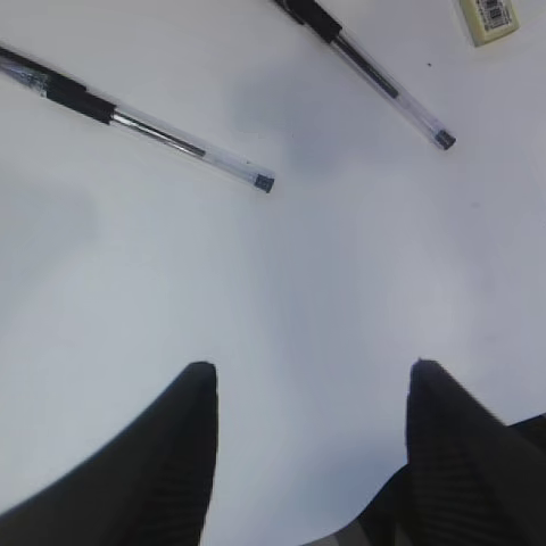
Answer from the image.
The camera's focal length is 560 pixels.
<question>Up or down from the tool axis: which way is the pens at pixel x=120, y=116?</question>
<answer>up</answer>
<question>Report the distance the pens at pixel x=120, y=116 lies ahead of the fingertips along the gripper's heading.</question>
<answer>17.5 cm</answer>
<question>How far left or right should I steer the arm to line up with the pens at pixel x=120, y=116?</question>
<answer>9.2 cm left</answer>
